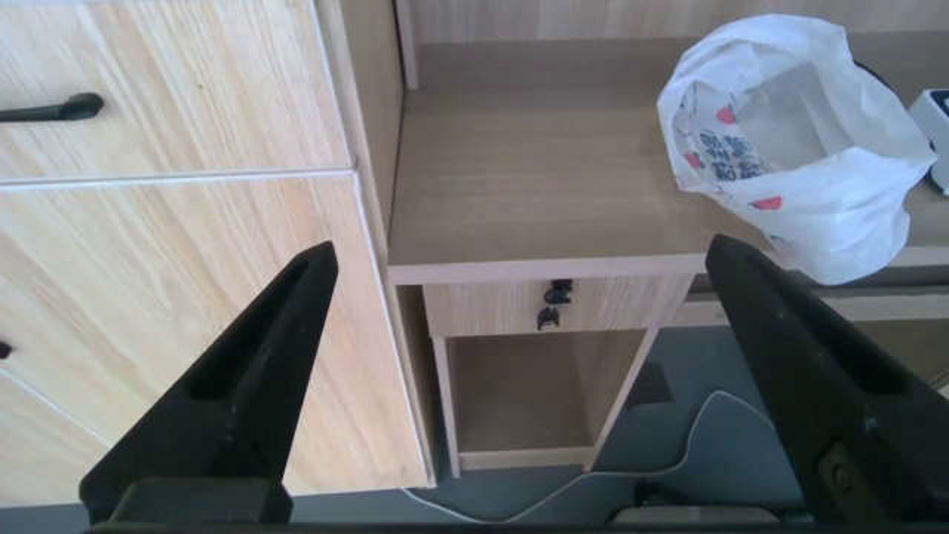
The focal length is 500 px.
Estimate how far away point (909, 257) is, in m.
0.52
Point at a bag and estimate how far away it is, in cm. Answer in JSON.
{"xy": [795, 140], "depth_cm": 60.9}
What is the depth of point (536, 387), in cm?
106.0
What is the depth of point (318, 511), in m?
1.05
